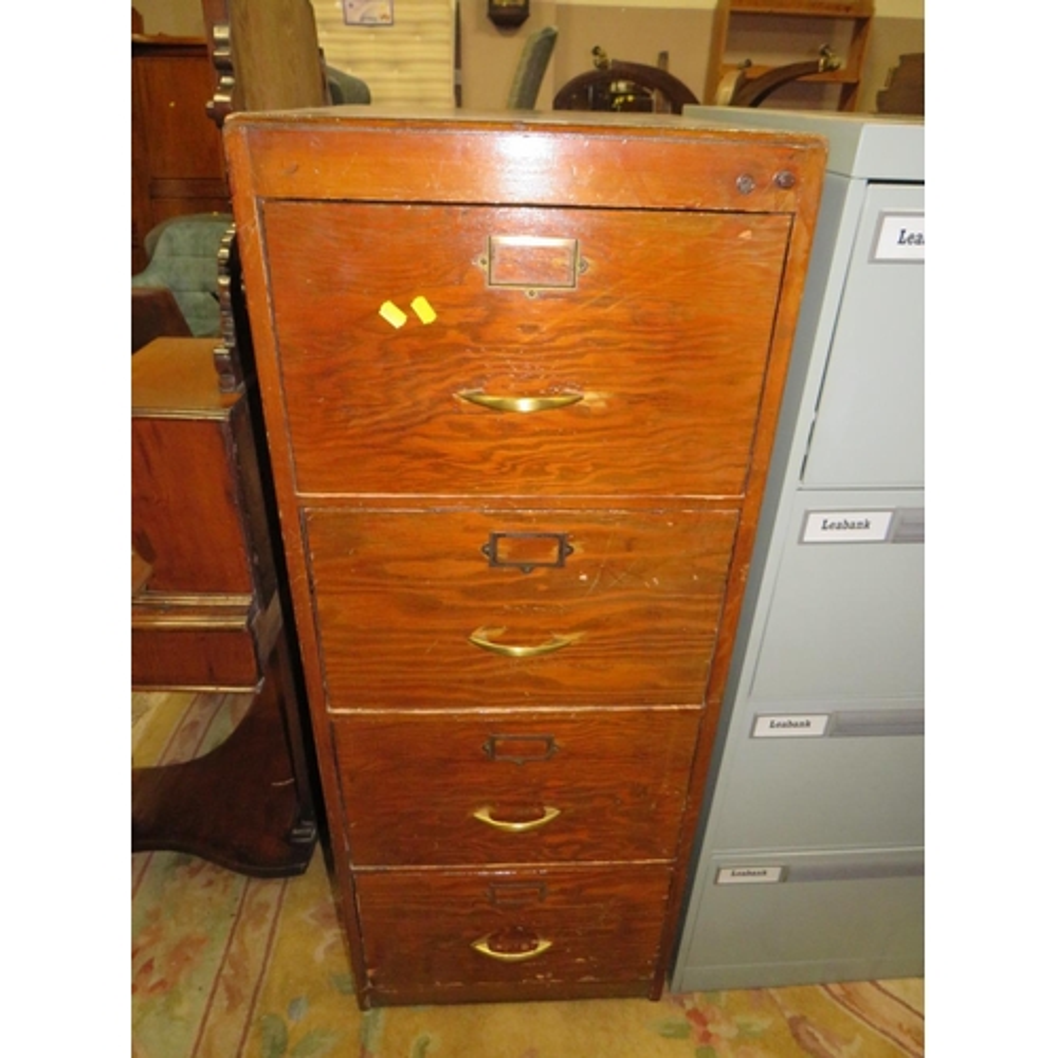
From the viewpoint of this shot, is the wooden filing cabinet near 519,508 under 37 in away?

Nope

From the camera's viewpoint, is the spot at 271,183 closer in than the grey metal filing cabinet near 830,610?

Yep

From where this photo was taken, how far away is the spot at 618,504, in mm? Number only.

1261

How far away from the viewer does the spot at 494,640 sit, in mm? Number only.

1351

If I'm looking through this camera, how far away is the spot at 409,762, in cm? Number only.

144.6

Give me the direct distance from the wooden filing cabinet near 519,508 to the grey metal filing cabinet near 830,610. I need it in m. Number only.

0.528

